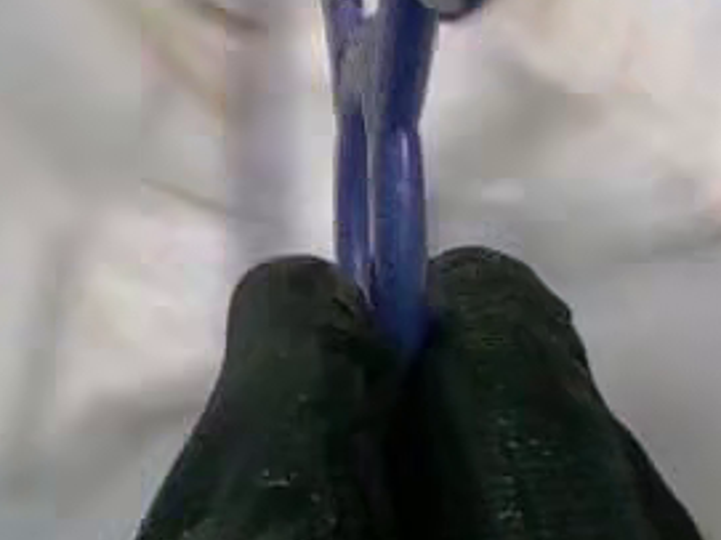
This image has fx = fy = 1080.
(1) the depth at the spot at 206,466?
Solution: roughly 2.7 inches
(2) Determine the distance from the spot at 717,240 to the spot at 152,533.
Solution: roughly 6.5 inches
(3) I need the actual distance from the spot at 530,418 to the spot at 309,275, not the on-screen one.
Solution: roughly 1.0 inches
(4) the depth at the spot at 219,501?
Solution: roughly 2.6 inches
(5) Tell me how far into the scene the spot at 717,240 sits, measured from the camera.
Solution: roughly 8.2 inches
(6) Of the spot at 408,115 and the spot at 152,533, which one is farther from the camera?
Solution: the spot at 408,115
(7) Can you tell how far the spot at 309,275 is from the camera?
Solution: roughly 3.5 inches
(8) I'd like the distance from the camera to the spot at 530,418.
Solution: roughly 2.8 inches
